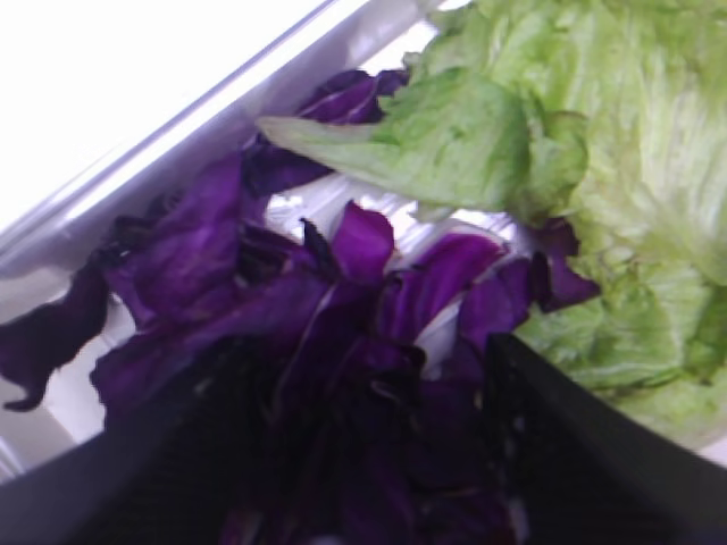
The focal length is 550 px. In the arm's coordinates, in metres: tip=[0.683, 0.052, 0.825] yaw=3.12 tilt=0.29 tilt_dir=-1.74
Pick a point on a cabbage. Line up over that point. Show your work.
Cabbage: at (329, 341)
Where the gripper would land: (367, 366)
Error right in the image ≈ -0.009 m
Error up in the image ≈ 0.006 m
Image right, in the arm's axes = (cos(yaw), sin(yaw)) = (cos(3.12), sin(3.12)) = (-1.000, 0.022)
Image up, in the arm's axes = (-sin(yaw), cos(yaw)) = (-0.022, -1.000)
Move = error right * image right + error up * image up = -0.009 * (-1.000, 0.022) + 0.006 * (-0.022, -1.000) = (0.009, -0.006) m
Target = tip + move = (0.683, 0.052) + (0.009, -0.006) = (0.692, 0.046) m
Length of the move = sqrt(0.009^2 + (-0.006)^2) = 0.011 m
Lined up already (within 0.02 m)? 0.011 < 0.02, so yes
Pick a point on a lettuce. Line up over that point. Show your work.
Lettuce: at (567, 170)
Where the gripper would land: (367, 366)
Error right in the image ≈ 0.040 m
Error up in the image ≈ 0.044 m
Image right, in the arm's axes = (cos(yaw), sin(yaw)) = (cos(3.12), sin(3.12)) = (-1.000, 0.022)
Image up, in the arm's axes = (-sin(yaw), cos(yaw)) = (-0.022, -1.000)
Move = error right * image right + error up * image up = 0.040 * (-1.000, 0.022) + 0.044 * (-0.022, -1.000) = (-0.041, -0.043) m
Target = tip + move = (0.683, 0.052) + (-0.041, -0.043) = (0.642, 0.009) m
Length of the move = sqrt((-0.041)^2 + (-0.043)^2) = 0.059 m
Lined up already (within 0.02 m)? 0.059 >= 0.02, so no
